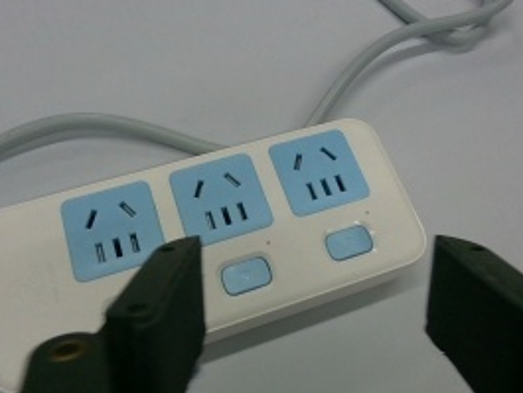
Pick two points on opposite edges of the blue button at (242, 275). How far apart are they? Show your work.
True size ≈ 1.8 cm
Opposite edges: (224, 282), (269, 267)
Size in pixels = √((269 − 224)² + (282 − 267)²) = 47 px
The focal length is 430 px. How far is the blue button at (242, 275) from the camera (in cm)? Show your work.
Distance from the camera = focal length × true size ÷ size in pixels = 430 × 1.8 ÷ 47 = 16.5 cm
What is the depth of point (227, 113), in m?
0.221
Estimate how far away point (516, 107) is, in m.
0.241
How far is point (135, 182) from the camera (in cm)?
16.8
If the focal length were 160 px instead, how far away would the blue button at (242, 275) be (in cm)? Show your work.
Distance from the camera = focal length × true size ÷ size in pixels = 160 × 1.8 ÷ 47 = 6.1 cm
